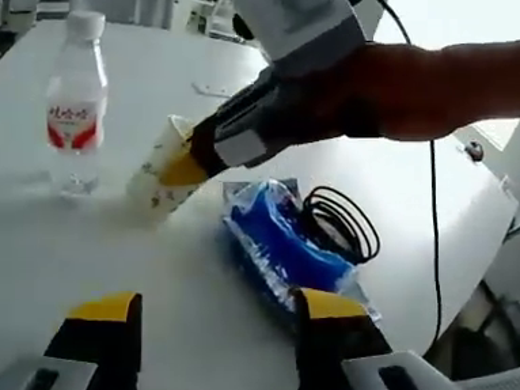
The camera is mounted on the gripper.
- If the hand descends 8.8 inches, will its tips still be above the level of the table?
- No
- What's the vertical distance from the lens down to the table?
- The camera is at 8.4 inches.
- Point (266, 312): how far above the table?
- Its height is 0.0 inches.
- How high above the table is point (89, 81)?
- Its height is 4.9 inches.
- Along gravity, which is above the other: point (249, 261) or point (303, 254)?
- It's point (303, 254).
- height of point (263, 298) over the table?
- Its height is 0.0 inches.
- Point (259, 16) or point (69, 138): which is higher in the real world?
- It's point (259, 16).
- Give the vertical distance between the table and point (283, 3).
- It's 8.5 inches up.
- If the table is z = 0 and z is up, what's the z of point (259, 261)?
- It's 0.9 inches up.
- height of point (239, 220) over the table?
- Its height is 1.0 inches.
